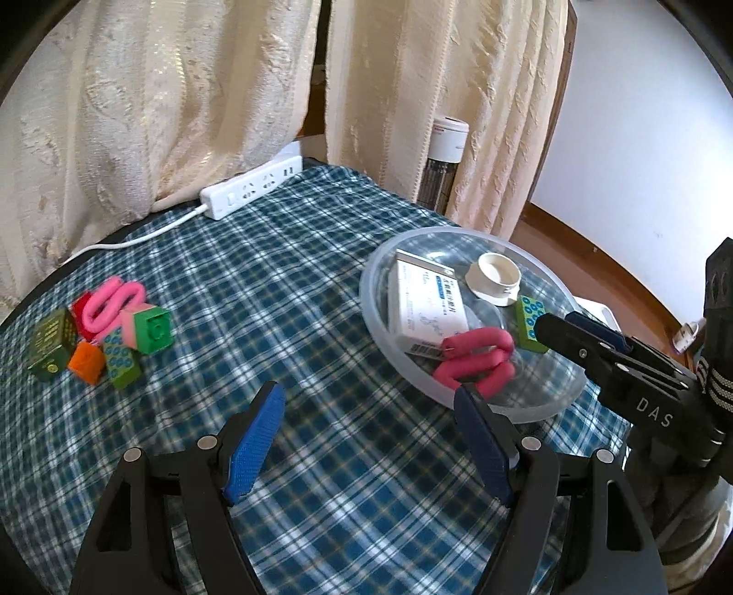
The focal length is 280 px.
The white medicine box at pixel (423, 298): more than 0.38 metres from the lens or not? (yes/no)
No

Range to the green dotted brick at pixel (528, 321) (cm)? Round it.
24 centimetres

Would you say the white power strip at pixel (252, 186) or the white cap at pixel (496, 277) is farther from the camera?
The white power strip

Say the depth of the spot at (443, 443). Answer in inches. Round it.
7 inches

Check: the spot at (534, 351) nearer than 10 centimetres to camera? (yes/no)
No

